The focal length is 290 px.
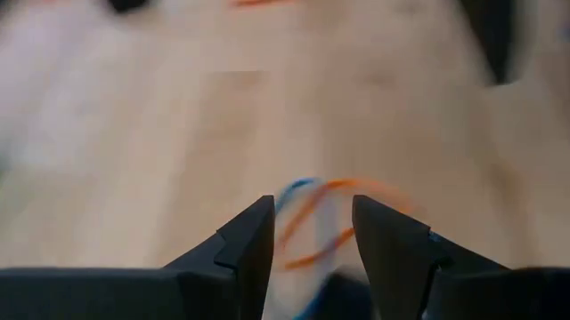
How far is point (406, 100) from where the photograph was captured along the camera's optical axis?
196 millimetres

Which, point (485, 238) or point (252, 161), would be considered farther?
point (252, 161)

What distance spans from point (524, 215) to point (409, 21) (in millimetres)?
171

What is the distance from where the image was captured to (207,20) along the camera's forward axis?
0.281m

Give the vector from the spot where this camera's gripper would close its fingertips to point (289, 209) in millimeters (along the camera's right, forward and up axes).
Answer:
(-9, 58, -8)

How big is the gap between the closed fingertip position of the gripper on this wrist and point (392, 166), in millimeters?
83

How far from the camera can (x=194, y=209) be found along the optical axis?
17.7cm

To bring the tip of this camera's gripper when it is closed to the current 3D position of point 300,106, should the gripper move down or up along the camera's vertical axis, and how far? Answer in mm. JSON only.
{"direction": "up", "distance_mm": 60}

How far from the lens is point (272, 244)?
9.8 centimetres

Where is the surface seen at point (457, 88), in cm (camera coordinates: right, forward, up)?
(11.5, 19.5, 5.1)

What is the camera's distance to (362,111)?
0.196m

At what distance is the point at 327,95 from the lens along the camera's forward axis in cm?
20.9

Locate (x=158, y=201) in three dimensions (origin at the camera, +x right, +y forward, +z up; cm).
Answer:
(-8.3, 18.4, -2.5)

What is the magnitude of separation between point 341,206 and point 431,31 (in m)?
0.167

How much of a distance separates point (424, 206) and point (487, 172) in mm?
42

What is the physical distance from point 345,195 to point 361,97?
0.251 ft

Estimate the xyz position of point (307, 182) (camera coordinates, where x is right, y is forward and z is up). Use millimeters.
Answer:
(12, 175, -12)

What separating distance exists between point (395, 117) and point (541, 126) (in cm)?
8.3

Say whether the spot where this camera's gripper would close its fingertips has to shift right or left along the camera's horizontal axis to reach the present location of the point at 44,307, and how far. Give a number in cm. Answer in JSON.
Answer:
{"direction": "left", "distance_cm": 4.1}

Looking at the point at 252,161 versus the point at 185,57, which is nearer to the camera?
the point at 252,161

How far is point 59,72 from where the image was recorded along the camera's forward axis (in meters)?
0.274

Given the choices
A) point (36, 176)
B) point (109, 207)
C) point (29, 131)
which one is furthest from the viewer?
point (29, 131)

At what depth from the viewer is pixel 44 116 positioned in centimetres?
24.3

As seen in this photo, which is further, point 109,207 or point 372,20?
point 372,20

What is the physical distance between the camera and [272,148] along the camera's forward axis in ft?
0.628

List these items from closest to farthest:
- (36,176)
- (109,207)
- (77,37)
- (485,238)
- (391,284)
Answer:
1. (391,284)
2. (485,238)
3. (109,207)
4. (36,176)
5. (77,37)

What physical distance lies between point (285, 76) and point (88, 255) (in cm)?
17.9
